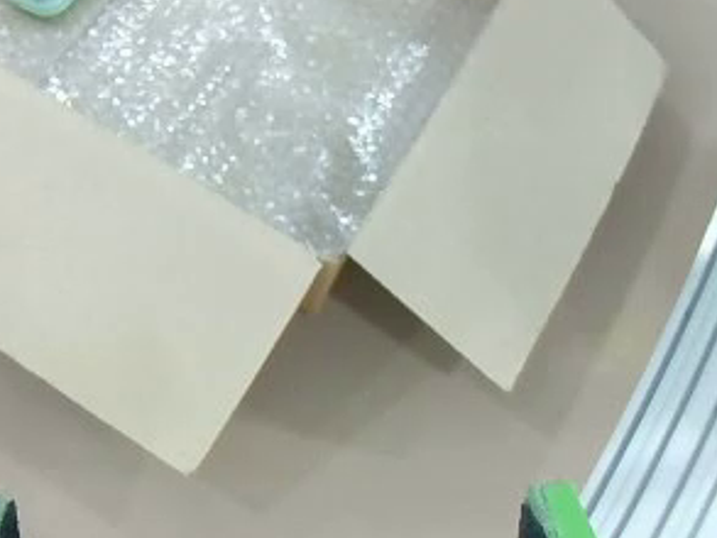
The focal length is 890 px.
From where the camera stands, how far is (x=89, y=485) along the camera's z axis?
0.47 metres

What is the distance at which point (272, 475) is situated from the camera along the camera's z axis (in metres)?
0.49

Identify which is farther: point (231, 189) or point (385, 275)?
point (231, 189)

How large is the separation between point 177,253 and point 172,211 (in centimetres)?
2.1

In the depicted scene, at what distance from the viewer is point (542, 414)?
1.716 feet

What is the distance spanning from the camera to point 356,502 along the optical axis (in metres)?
0.49

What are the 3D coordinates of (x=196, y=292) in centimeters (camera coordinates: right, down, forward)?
(-7.8, 1.1, 42.6)

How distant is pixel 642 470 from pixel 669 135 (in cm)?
26.1

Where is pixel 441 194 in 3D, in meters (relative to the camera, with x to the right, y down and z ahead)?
(0.042, -0.037, 0.445)

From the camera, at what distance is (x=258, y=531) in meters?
0.48

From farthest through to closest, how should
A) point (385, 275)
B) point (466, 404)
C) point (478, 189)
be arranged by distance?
point (466, 404), point (478, 189), point (385, 275)

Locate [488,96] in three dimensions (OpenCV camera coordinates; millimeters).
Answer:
(70, -91, 464)

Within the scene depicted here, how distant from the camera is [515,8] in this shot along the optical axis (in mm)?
478

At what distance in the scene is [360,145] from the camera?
0.54 meters

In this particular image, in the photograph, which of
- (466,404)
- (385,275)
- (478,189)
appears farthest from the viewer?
(466,404)

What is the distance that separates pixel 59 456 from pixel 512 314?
26.3 centimetres

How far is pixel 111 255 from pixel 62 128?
0.231ft

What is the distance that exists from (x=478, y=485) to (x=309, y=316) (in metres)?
0.14

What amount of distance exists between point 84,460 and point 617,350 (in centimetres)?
32.9

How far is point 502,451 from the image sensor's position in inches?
20.21

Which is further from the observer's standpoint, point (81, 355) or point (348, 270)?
point (348, 270)

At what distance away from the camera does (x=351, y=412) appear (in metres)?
0.51
